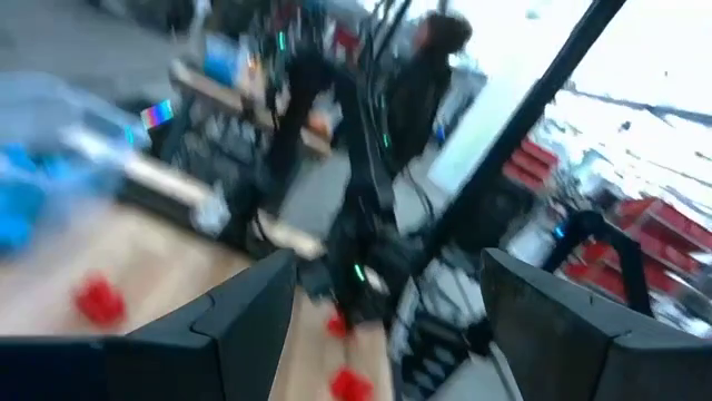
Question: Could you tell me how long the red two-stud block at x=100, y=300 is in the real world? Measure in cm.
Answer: About 6.4 cm.

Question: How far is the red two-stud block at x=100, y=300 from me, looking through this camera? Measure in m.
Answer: Looks like 0.450 m.

